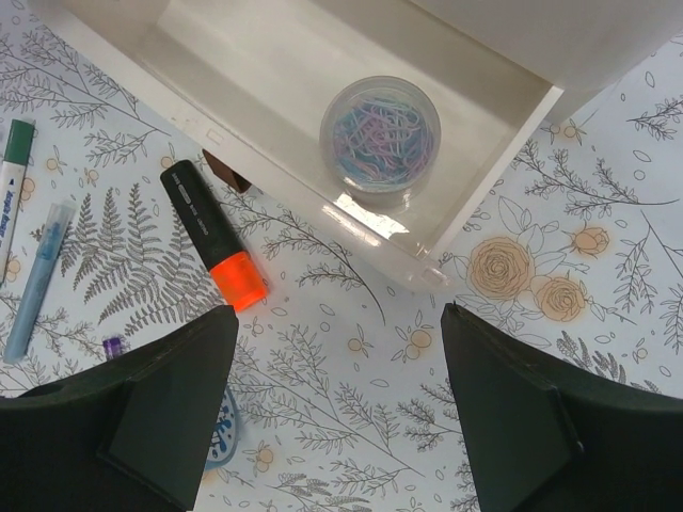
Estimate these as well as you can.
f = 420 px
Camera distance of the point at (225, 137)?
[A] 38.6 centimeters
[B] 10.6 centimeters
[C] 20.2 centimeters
C
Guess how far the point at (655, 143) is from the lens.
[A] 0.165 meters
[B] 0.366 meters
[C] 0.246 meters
C
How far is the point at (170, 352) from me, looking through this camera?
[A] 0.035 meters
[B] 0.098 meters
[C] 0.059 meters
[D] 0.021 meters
B
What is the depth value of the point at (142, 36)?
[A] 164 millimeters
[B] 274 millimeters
B
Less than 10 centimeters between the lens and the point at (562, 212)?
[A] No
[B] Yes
A
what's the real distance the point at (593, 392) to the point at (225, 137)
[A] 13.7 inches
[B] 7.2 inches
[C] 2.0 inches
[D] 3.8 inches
B
